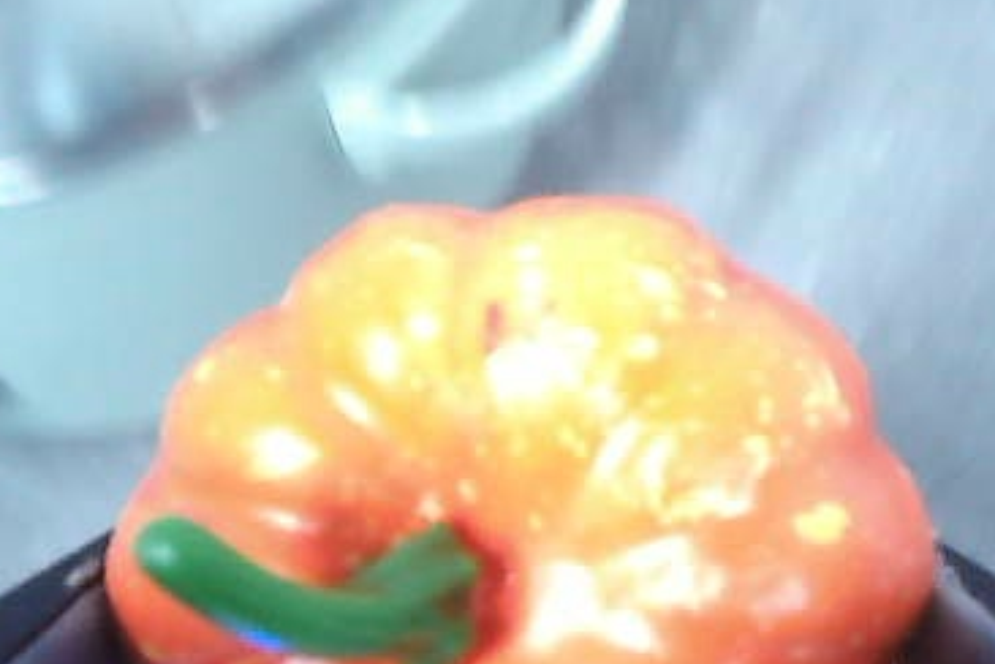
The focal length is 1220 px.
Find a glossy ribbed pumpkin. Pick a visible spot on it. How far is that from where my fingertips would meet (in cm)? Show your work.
Where the fingertips would meet: at (517, 559), depth ≈ 13.4 cm
Glossy ribbed pumpkin: at (542, 616), depth ≈ 10.2 cm
Forward = object depth - fingertip depth = 10.2 - 13.4 = -3.2 cm
Right of the fingertips ≈ 0.2 cm
Down from the fingertips ≈ -0.1 cm
Total distance = sqrt(forward^2 + right^2 + down^2) = sqrt((-3.2)^2 + 0.2^2 + (-0.1)^2) = 3.2 cm
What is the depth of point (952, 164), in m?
0.362
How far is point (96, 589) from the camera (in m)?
0.118
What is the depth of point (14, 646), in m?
0.104
